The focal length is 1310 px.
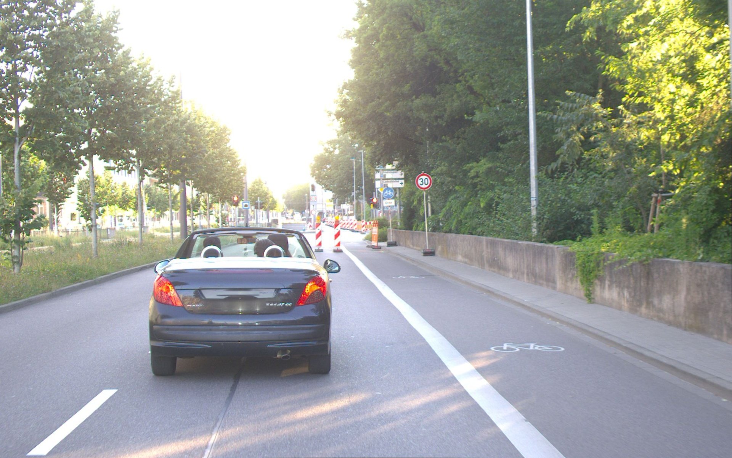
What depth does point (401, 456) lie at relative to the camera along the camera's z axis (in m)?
8.24

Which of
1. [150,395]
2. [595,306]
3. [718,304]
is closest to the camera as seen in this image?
[150,395]

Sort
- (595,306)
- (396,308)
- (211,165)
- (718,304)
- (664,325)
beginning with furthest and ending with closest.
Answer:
1. (211,165)
2. (396,308)
3. (595,306)
4. (664,325)
5. (718,304)

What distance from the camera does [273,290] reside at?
11.4m

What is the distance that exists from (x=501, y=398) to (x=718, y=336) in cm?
436

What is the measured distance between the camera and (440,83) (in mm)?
50201

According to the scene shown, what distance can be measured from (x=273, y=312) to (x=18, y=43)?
17.4 m

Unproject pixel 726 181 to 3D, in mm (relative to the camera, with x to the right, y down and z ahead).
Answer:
(5803, -679, 20892)

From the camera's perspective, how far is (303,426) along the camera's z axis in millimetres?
9391

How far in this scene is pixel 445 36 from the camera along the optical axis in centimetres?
3867

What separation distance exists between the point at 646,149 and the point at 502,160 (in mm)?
8917

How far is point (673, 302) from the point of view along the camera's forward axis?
52.4ft

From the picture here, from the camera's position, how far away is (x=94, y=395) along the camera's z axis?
434 inches

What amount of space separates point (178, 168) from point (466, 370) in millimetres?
46002

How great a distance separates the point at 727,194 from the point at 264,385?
1174cm

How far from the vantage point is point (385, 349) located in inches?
578

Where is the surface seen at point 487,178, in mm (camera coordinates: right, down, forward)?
(3935, -1450, 41669)

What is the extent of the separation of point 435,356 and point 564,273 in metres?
9.88

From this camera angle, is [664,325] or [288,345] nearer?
[288,345]

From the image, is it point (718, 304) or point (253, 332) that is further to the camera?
point (718, 304)

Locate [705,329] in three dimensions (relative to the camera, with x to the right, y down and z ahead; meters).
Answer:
(3.84, 1.17, 14.66)

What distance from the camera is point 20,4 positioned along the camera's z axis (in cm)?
2681

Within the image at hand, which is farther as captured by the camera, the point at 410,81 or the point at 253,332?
the point at 410,81
